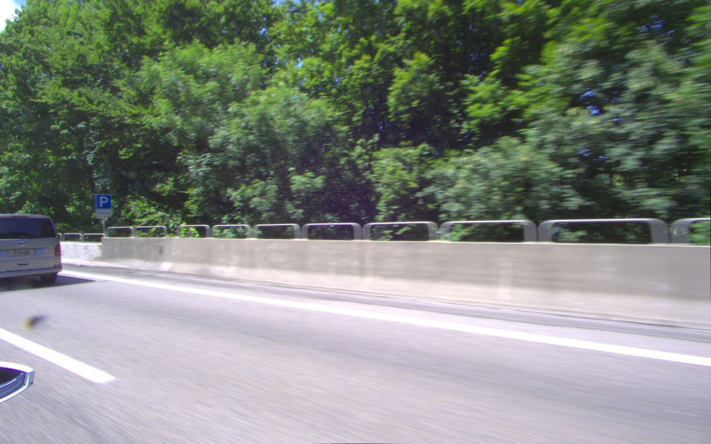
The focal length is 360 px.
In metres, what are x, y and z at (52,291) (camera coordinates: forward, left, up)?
(9.18, 7.66, -1.51)

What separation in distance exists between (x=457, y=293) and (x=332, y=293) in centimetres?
288

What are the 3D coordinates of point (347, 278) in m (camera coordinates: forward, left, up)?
(8.68, 0.19, -1.14)

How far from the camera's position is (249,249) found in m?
10.5

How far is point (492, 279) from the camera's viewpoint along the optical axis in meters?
6.97

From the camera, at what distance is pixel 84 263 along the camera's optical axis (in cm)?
1465

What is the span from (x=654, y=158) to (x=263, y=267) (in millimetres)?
11000

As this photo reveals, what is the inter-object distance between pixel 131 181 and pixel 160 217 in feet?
15.2

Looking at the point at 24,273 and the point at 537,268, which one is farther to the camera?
the point at 24,273

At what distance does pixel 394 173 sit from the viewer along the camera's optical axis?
56.5 feet

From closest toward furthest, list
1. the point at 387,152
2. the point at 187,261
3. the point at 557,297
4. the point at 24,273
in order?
the point at 557,297
the point at 24,273
the point at 187,261
the point at 387,152

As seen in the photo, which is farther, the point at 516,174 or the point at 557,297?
the point at 516,174

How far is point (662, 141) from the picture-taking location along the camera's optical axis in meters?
9.61

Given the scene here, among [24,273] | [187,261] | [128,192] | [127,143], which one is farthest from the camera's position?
[128,192]

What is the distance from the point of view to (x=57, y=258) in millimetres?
9990

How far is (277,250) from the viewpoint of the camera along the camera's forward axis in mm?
9949

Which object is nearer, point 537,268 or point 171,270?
point 537,268

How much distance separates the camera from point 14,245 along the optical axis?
9.24 meters

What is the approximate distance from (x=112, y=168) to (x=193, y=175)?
913cm

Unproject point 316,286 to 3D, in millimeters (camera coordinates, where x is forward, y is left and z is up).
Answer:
(8983, 972, -1363)

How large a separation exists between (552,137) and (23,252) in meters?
14.4

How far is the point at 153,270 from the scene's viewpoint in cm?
1279

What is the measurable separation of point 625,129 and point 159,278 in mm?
14170
